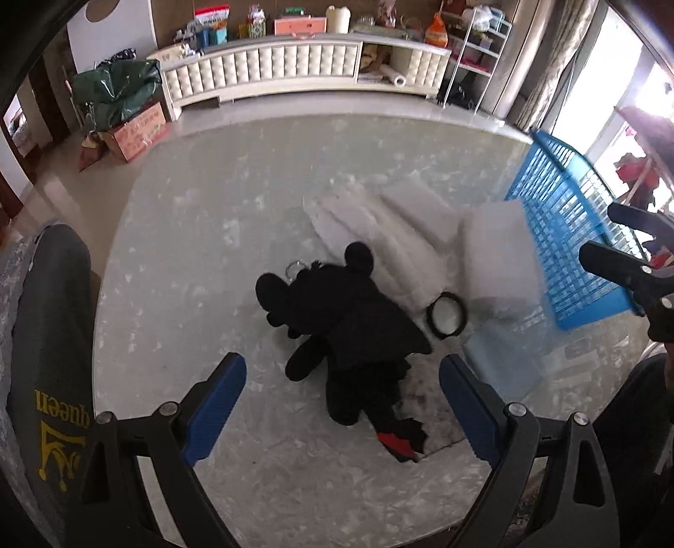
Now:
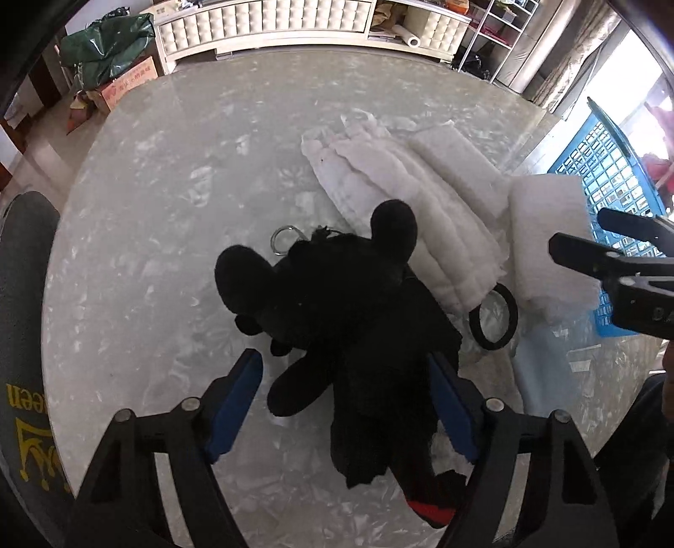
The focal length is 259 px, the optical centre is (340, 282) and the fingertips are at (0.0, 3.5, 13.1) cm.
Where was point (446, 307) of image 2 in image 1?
[405, 309]
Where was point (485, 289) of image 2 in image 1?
[433, 296]
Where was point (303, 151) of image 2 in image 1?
[304, 209]
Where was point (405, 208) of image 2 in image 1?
[364, 246]
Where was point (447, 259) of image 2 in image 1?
[401, 277]
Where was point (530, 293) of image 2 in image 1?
[477, 296]
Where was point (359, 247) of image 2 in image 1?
[337, 272]
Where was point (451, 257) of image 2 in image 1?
[403, 275]
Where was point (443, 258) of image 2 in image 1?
[398, 276]
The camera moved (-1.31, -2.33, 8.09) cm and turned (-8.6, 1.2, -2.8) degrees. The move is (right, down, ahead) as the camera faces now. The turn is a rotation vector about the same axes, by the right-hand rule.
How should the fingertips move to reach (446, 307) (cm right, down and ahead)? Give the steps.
In image 1: (405, 309)
Lens distortion: too large to triangulate
Depth by eye ≈ 15.2 cm
Right of the camera ≈ 6.7 cm
Down from the camera ≈ 1.6 cm
From the fingertips = (right, down, depth) − fingertips = (6.7, 1.6, 15.2) − (0.0, 3.5, 13.1) = (6.7, -1.9, 2.1) cm
Would the fingertips close on that exact spot? no
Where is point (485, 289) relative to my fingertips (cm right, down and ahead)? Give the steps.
In image 1: (433, 296)
Lens distortion: too large to triangulate
Depth by eye ≈ 15.0 cm
Right of the camera ≈ 9.5 cm
Down from the camera ≈ 0.5 cm
From the fingertips = (right, down, depth) − fingertips = (9.5, 0.5, 15.0) − (0.0, 3.5, 13.1) = (9.5, -3.0, 1.9) cm
Would the fingertips close on that exact spot? no
